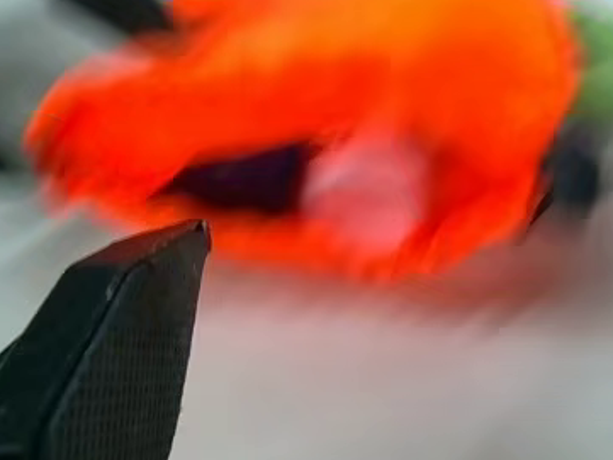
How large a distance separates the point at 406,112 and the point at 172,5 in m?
0.087

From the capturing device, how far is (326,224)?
18.5 centimetres

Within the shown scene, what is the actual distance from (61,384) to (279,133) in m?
0.131

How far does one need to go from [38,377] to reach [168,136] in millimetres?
131

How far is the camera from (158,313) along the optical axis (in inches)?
3.28

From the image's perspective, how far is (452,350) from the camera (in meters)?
0.166

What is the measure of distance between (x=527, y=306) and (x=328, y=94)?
0.255 feet

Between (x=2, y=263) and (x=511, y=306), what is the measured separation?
0.479 ft

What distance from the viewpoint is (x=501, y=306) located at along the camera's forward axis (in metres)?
0.173

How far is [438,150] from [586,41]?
0.302ft

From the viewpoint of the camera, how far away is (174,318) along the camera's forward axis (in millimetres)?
89

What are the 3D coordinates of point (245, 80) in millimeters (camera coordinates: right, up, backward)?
(-16, 41, -186)

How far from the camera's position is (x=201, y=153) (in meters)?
0.190

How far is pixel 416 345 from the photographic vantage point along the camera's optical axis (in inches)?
6.66

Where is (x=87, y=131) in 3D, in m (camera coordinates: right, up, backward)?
(-0.058, 0.027, -0.188)

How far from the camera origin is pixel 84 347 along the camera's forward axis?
0.067 m

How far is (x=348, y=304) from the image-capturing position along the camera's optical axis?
18.2 centimetres

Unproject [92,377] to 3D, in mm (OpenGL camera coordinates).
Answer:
(-20, -14, -67)
